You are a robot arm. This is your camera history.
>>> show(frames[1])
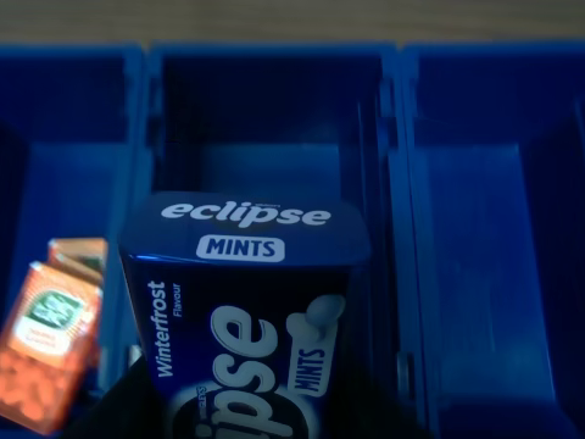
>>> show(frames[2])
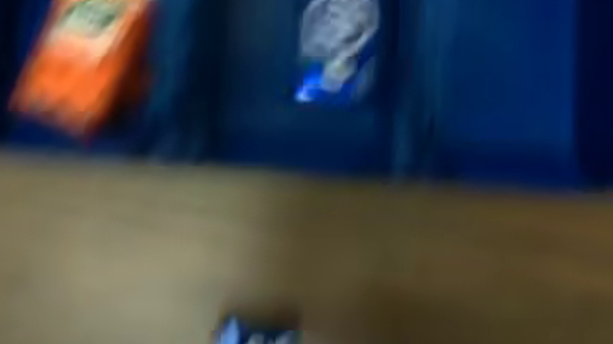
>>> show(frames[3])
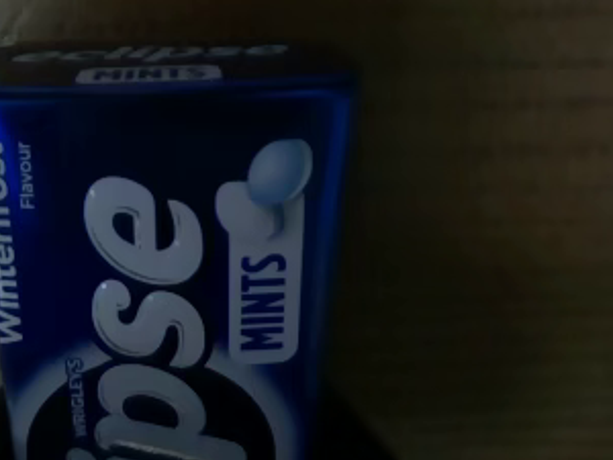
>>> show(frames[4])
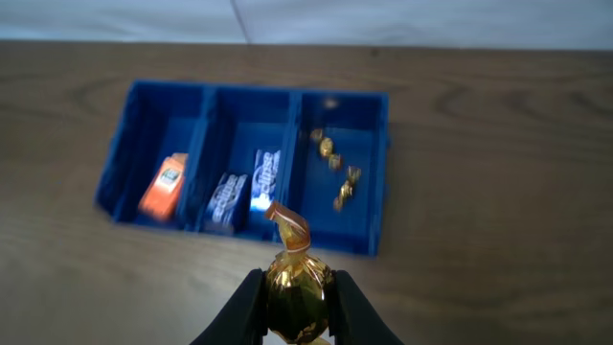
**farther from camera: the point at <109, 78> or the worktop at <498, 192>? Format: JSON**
{"answer": "point at <109, 78>"}

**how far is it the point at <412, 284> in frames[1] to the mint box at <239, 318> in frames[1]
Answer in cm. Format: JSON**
{"answer_cm": 9.2}

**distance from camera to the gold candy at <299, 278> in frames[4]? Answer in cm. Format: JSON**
{"answer_cm": 8.3}

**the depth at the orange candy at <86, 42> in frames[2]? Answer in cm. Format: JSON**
{"answer_cm": 24.6}

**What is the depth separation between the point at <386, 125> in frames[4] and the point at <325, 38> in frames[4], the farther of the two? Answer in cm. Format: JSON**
{"answer_cm": 11.9}

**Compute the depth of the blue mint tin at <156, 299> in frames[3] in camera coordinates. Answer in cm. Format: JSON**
{"answer_cm": 6.4}

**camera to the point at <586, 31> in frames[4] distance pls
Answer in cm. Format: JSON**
{"answer_cm": 37.6}

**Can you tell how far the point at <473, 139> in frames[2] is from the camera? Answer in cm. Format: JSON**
{"answer_cm": 29.3}

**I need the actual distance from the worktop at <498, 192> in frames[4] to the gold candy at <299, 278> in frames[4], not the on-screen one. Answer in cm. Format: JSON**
{"answer_cm": 36.9}

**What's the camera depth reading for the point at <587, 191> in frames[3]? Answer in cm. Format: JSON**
{"answer_cm": 9.8}

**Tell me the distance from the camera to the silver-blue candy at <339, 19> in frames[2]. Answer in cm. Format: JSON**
{"answer_cm": 27.1}

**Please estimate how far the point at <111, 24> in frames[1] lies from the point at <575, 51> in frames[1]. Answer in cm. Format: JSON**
{"answer_cm": 25.2}

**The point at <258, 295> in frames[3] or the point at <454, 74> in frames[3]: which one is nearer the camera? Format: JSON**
{"answer": "point at <258, 295> in frames[3]"}

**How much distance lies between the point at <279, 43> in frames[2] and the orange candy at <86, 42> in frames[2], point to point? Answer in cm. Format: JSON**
{"answer_cm": 9.6}

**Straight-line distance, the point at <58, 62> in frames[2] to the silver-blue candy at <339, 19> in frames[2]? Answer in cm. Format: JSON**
{"answer_cm": 12.9}

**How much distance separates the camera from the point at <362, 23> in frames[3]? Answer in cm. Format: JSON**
{"answer_cm": 8.3}

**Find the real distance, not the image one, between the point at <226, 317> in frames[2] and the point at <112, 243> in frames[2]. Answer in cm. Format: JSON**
{"answer_cm": 6.9}

